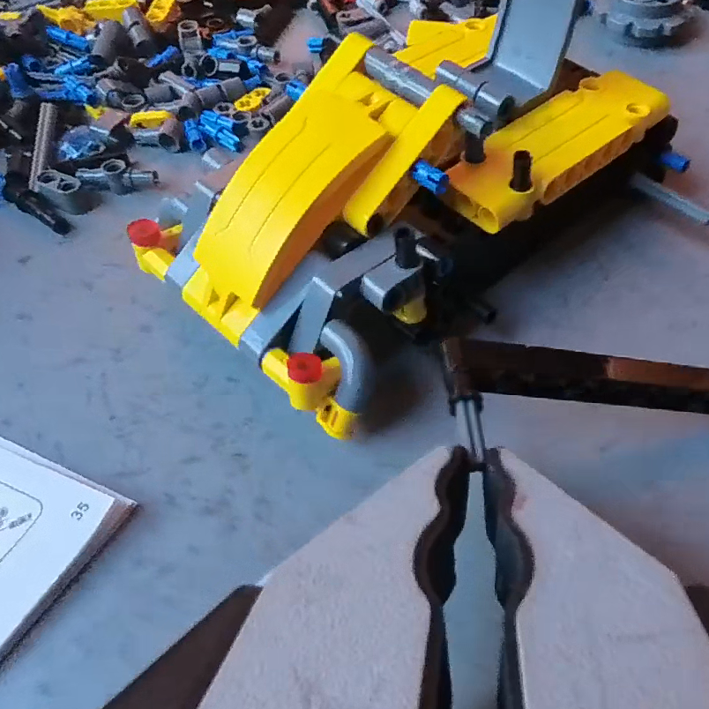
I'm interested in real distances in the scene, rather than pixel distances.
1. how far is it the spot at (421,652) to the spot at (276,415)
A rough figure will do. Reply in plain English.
The distance from the spot at (421,652) to the spot at (276,415) is 11cm.
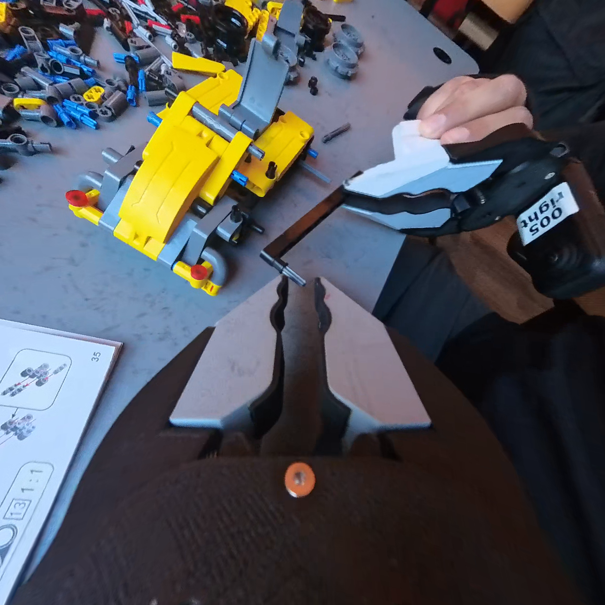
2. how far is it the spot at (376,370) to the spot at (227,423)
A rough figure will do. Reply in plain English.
The distance from the spot at (376,370) to the spot at (227,423) is 4cm.
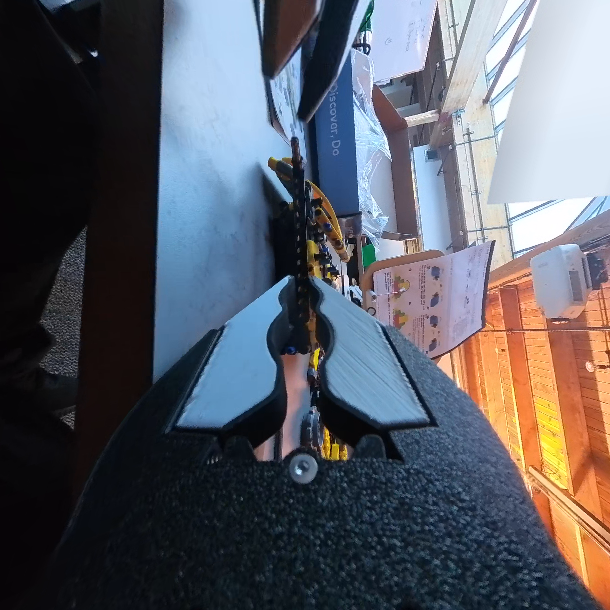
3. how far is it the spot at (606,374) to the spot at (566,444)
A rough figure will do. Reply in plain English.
The distance from the spot at (606,374) to the spot at (566,444) is 122cm.
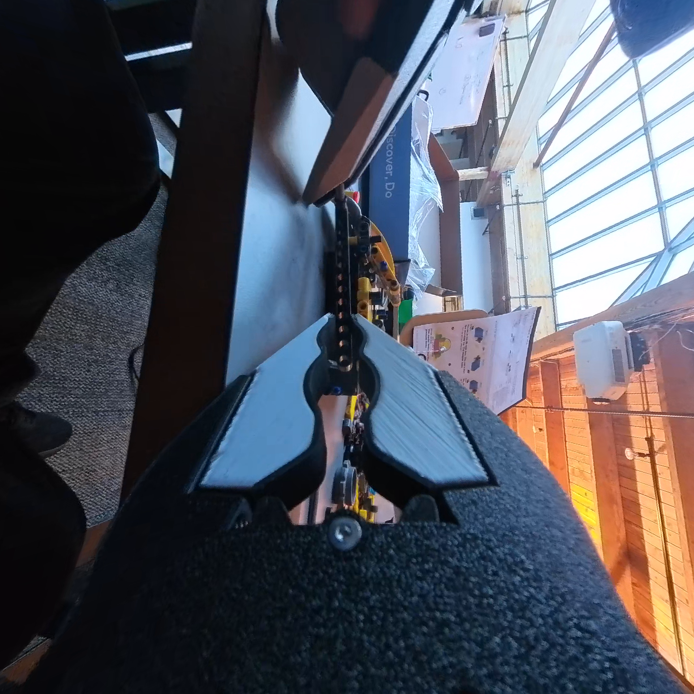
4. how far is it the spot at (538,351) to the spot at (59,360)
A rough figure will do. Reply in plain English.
The distance from the spot at (538,351) to the spot at (59,360) is 562cm.
